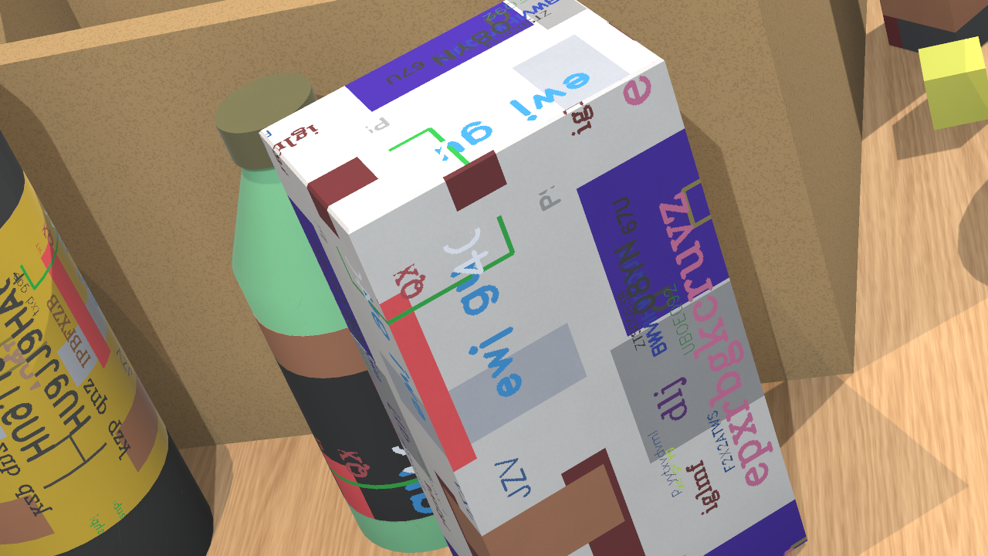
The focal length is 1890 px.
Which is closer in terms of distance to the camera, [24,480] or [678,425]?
[678,425]

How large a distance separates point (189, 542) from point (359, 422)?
0.10 meters

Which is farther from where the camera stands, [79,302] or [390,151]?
[79,302]

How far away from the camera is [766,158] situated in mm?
572

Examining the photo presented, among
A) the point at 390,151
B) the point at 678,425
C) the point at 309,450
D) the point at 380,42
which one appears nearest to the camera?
the point at 390,151

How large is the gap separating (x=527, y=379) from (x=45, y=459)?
17.9 cm

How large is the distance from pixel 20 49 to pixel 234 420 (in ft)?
0.52

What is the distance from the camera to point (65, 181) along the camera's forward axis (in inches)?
24.63

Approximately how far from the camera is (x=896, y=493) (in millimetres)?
574

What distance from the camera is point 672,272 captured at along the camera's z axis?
1.639 ft

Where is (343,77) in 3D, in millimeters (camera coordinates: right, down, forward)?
(-46, -61, 580)

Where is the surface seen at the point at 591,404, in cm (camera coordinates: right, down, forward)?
(2.6, 3.4, 50.7)

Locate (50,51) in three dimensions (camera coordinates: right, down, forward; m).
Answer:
(-0.140, -0.071, 0.596)

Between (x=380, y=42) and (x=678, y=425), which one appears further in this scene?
(x=380, y=42)

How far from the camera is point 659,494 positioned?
21.00 inches

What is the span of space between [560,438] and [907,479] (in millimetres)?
130

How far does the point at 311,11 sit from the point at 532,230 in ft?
0.43

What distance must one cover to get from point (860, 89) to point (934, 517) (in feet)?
0.74

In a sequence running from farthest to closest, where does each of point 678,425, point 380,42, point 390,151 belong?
point 380,42, point 678,425, point 390,151

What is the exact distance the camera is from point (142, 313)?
0.66 meters

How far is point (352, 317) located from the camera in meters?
0.52

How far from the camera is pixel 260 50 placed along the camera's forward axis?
57.8 centimetres

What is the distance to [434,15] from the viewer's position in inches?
22.03
